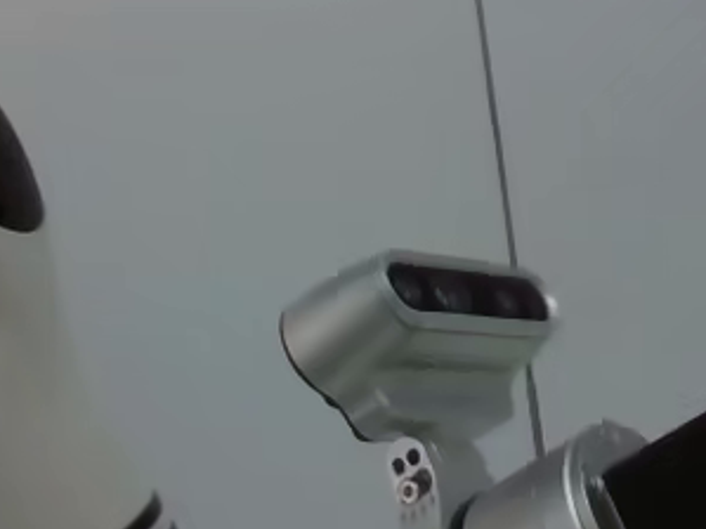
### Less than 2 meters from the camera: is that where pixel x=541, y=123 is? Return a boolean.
true

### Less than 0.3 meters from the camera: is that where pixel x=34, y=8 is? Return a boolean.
false

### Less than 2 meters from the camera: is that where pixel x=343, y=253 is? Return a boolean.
true

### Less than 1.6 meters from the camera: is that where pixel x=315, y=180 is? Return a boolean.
true

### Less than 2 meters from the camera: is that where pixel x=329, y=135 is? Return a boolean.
true

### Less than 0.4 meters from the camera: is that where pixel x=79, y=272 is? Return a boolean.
false

